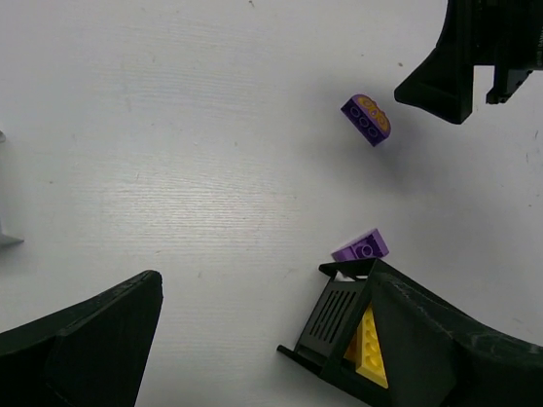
Prompt: Is the purple lego @ (360, 109) wider than 5 cm across?
[A] No
[B] Yes
Response: [A]

Prompt: Should the yellow lego @ (369, 362) be slid right or left to be centred horizontally, assuming the camera doesn't move?
[A] left
[B] right
Response: [A]

Prompt: With respect to the image's vertical axis, is the purple lego @ (360, 109) displaced down or up from the yellow lego @ (369, 362)?
[A] down
[B] up
Response: [B]

